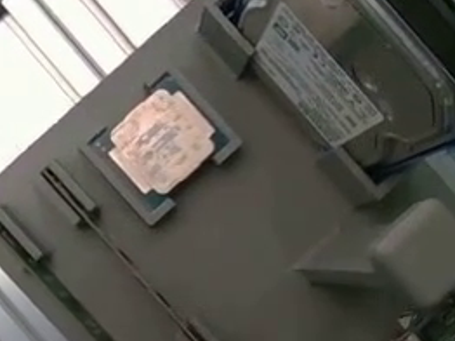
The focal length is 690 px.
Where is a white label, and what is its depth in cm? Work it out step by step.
Location: (296, 61)
Edge pixels: (267, 28), (358, 132)
Size in the image = √((358 - 267)² + (132 - 28)²) = 138 px
Physical size ≈ 6.1 cm
Depth = focal length · physical size / size in the image = 690 · 6.1 / 138 = 30.5 cm
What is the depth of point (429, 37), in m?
0.219
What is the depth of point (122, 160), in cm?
35.0
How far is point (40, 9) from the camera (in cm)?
37.0
